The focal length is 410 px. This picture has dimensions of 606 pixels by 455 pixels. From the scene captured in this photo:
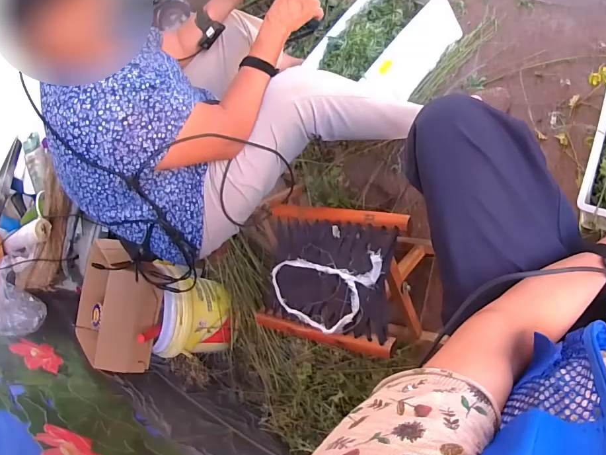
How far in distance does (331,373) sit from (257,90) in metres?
0.662

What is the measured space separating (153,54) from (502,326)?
0.780m

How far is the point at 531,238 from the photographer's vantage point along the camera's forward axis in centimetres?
39.3

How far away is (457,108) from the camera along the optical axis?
410 mm

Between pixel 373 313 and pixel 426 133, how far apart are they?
1.048 ft

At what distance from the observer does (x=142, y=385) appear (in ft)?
3.349

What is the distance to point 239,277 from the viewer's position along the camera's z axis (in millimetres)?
1133

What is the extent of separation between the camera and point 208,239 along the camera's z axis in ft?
2.726

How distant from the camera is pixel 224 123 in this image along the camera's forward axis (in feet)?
2.230

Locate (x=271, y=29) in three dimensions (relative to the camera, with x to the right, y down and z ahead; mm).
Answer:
(-80, -356, 683)

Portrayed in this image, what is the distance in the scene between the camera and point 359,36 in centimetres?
95.8

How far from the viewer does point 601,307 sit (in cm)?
35.7

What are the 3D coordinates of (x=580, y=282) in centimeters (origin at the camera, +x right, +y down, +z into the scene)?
(28.7, 6.0, 34.9)

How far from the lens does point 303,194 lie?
3.735 ft

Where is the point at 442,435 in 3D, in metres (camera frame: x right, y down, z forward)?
(0.074, 0.124, 0.206)
